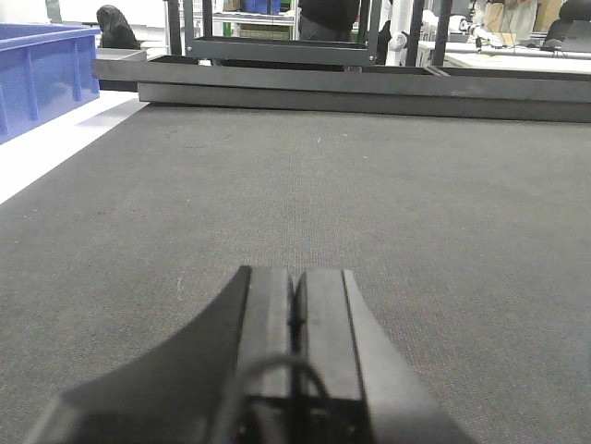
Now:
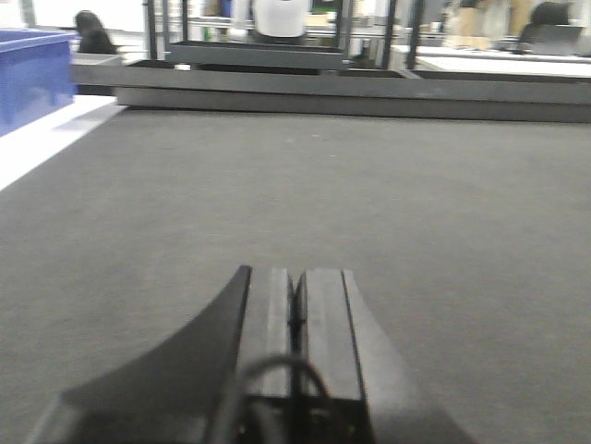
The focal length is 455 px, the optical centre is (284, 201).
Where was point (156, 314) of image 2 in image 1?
hidden
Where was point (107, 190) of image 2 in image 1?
[132, 190]
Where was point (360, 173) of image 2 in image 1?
[394, 175]
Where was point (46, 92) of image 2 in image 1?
[70, 88]
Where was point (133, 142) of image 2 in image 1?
[157, 140]
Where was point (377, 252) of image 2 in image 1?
[419, 263]
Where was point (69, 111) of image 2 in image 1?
[93, 107]
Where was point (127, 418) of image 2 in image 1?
on the gripper
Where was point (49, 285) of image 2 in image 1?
[73, 293]
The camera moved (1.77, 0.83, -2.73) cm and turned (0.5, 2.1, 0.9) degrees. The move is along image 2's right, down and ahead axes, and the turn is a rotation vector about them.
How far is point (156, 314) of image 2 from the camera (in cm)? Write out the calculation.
In image 1: hidden, so can't triangulate
Depth ≈ 35.0 cm
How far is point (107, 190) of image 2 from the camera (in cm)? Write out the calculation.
In image 1: (132, 190)
Lens distortion: small
Without the rotation = (132, 190) rotated by (-0.5, -2.1, -0.9) degrees = (113, 196)
Parallax in x = 113 - 107 = 6 px, too small to triangulate
Depth ≈ 58.0 cm
